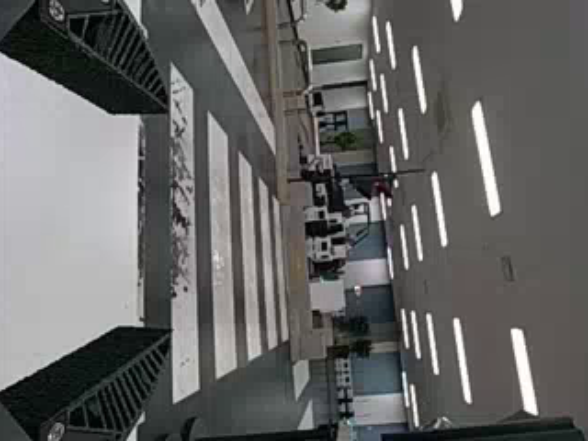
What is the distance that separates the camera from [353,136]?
13686 millimetres

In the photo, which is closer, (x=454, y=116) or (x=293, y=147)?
(x=454, y=116)

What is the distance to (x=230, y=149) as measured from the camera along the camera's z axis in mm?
4141

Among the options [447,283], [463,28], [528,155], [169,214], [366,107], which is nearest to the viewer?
[169,214]

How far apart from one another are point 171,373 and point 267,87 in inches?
212.15

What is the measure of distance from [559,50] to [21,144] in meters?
3.268

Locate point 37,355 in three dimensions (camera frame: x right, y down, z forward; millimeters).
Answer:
(-295, 156, 478)

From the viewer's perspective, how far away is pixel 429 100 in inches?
259.68

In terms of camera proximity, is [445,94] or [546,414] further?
[445,94]

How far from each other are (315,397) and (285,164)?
539.7 cm

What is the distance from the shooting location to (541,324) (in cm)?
332.4

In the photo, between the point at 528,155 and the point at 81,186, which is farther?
the point at 528,155

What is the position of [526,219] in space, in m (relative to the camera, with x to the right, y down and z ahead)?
(2.067, -0.008, 3.410)

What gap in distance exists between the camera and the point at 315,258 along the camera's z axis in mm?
9489

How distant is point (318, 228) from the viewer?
9.617m

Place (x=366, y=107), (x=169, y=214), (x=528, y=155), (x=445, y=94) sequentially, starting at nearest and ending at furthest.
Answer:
(x=169, y=214) < (x=528, y=155) < (x=445, y=94) < (x=366, y=107)

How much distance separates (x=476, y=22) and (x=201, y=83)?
3.000 m

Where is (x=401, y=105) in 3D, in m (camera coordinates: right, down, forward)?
(2.496, -2.663, 9.083)

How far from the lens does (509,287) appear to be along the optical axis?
154.62 inches

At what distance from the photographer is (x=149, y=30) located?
260.4cm

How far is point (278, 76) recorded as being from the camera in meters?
7.191

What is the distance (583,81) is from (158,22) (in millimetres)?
2823

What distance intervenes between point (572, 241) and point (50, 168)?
3182 millimetres
